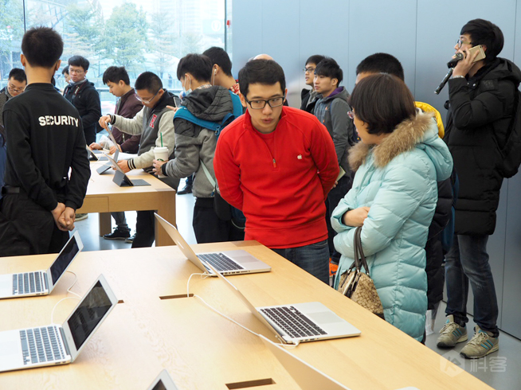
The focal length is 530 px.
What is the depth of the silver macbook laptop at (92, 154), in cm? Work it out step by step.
Edges: (86, 145), (99, 159)
True size ≈ 17.9 cm
Size in the image = √((99 - 86)² + (159 - 145)²) = 19 px
Distance from the camera = focal length · true size / size in the image = 530 · 17.9 / 19 = 499.3 cm
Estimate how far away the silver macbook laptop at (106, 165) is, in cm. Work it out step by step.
Edges: (98, 173), (119, 152)
True size ≈ 22.9 cm
Size in the image = √((119 - 98)² + (173 - 152)²) = 30 px
Distance from the camera = focal length · true size / size in the image = 530 · 22.9 / 30 = 404.6 cm
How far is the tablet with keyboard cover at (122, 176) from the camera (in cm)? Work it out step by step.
Edges: (106, 155), (146, 185)
True size ≈ 33.4 cm
Size in the image = √((146 - 106)² + (185 - 155)²) = 50 px
Distance from the camera = focal length · true size / size in the image = 530 · 33.4 / 50 = 354.0 cm
